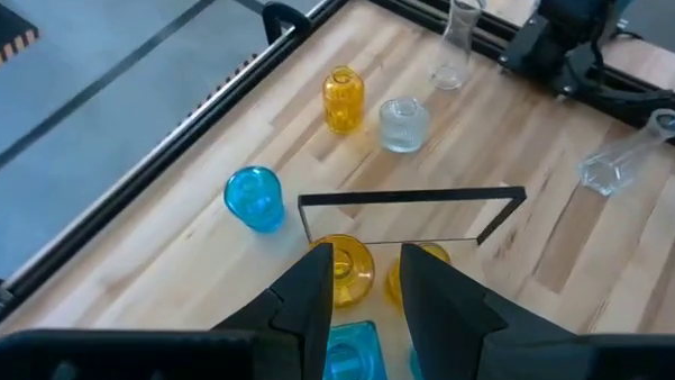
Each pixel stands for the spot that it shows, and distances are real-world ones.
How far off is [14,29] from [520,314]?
276.0 centimetres

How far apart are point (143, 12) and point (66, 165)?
0.986 meters

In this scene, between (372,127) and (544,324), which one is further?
(372,127)

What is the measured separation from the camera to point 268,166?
545mm

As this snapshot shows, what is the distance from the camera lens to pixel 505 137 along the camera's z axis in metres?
0.553

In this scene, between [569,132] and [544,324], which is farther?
[569,132]

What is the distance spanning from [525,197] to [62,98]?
2139 mm

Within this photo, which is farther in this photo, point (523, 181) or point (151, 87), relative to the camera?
point (151, 87)

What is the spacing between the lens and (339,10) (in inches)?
27.15

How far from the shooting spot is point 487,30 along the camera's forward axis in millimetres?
645

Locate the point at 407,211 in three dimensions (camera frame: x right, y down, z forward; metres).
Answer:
(0.097, 0.031, 0.506)

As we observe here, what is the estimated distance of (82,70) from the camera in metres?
1.843

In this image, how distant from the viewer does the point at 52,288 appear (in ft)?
1.559

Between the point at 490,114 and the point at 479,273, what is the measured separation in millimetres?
276

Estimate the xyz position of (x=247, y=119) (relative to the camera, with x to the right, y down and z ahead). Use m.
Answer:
(-0.144, -0.112, 0.585)

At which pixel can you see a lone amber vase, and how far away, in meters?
[341,98], 0.505 meters

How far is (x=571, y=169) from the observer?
52.5 cm

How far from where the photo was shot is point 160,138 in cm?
163.6
